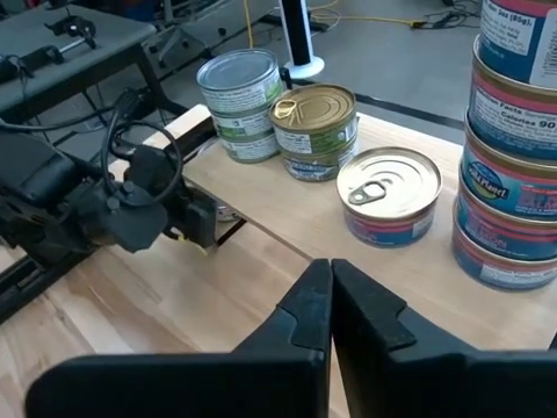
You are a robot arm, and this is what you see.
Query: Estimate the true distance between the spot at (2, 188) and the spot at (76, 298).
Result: 231 millimeters
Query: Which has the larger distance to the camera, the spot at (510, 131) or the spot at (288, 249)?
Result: the spot at (288, 249)
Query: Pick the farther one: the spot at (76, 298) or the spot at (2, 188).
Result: the spot at (76, 298)
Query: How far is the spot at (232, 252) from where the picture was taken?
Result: 545 millimeters
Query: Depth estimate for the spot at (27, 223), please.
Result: 500 millimeters
